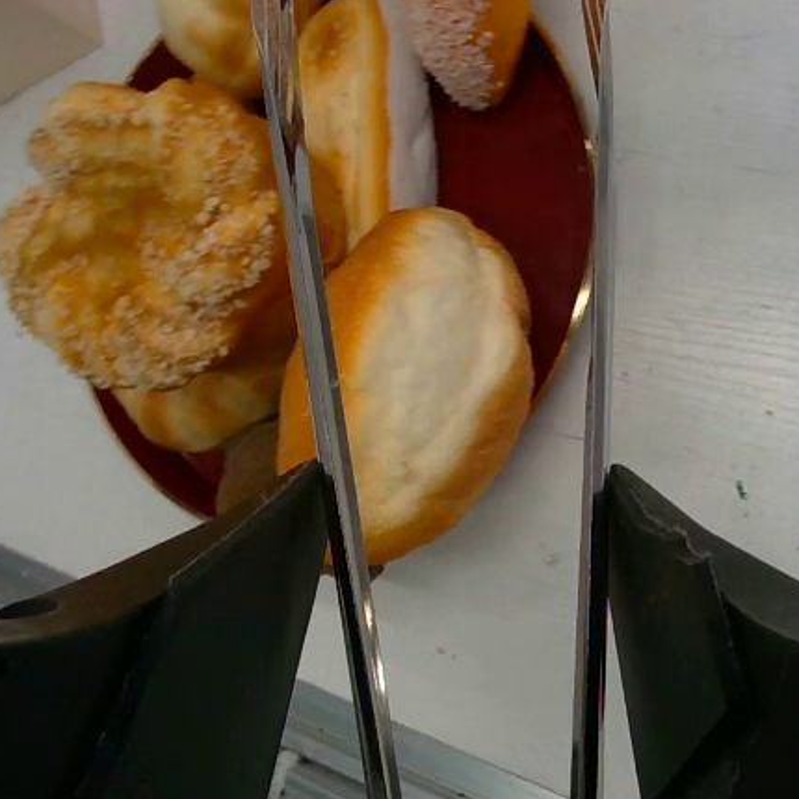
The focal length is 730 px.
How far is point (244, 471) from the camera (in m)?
0.32
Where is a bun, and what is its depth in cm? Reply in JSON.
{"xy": [430, 298], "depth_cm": 26.4}
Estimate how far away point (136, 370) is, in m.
0.27
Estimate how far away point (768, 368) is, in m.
0.31
